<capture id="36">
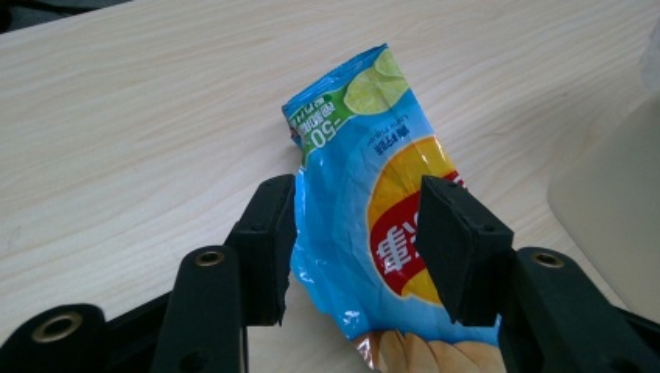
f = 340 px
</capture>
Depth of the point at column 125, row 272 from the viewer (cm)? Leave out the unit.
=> 21.3
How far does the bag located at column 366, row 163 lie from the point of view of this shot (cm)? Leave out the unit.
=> 16.9
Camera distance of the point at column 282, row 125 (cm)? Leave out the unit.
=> 27.3
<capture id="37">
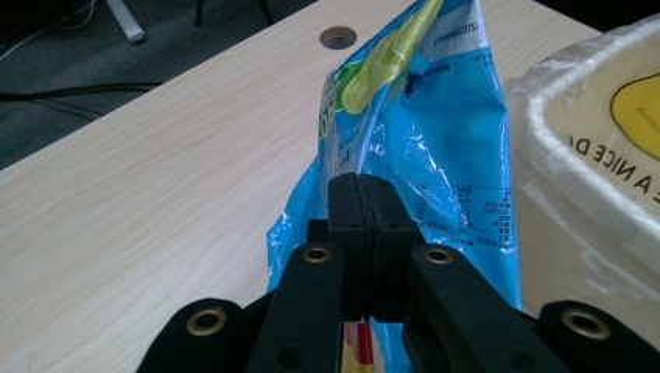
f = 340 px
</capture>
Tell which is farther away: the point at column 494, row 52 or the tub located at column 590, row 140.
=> point at column 494, row 52
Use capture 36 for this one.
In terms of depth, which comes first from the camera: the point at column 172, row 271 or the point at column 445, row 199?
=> point at column 445, row 199
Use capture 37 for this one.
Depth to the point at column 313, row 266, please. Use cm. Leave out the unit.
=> 6.9
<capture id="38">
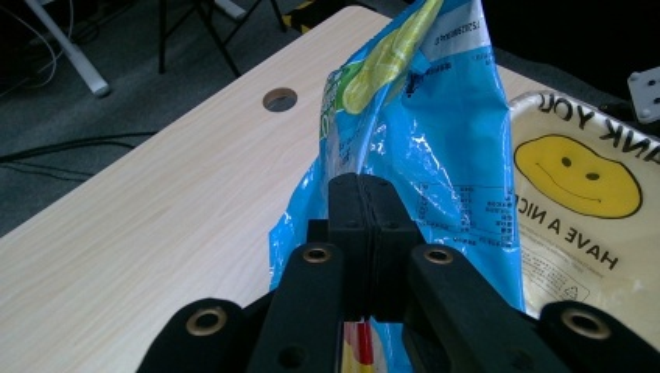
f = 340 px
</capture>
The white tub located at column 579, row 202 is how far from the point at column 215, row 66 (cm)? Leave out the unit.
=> 152.8
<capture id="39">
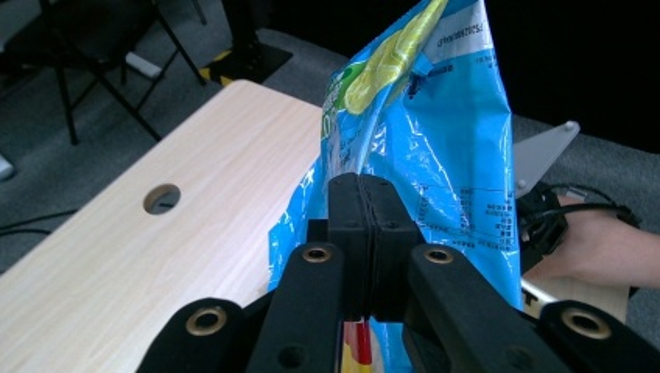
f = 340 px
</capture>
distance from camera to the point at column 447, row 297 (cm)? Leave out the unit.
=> 6.0
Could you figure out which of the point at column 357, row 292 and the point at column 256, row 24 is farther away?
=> point at column 256, row 24
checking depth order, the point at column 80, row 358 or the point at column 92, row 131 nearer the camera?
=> point at column 80, row 358
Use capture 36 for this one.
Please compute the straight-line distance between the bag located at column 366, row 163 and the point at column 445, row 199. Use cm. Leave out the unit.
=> 8.2
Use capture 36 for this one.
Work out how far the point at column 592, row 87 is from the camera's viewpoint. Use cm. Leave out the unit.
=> 31.0
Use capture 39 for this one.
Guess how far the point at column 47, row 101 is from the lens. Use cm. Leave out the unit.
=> 159.4
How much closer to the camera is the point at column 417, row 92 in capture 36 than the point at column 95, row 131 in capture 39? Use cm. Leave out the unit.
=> 115.1
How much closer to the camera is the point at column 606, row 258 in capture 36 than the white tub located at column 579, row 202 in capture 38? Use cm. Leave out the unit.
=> 5.6
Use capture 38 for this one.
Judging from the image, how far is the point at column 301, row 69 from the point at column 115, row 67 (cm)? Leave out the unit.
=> 146.9
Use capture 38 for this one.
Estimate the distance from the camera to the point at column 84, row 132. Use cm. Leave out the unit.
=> 134.6
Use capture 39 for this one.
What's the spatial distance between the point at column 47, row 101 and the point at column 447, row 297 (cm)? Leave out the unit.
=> 209.4
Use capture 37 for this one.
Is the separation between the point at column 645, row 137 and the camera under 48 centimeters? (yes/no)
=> Yes.
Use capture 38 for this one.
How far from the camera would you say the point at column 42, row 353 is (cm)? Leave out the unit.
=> 31.0
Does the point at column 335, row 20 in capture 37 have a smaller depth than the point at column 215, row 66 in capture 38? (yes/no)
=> Yes.
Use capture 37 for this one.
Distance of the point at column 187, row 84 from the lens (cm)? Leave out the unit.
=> 41.5
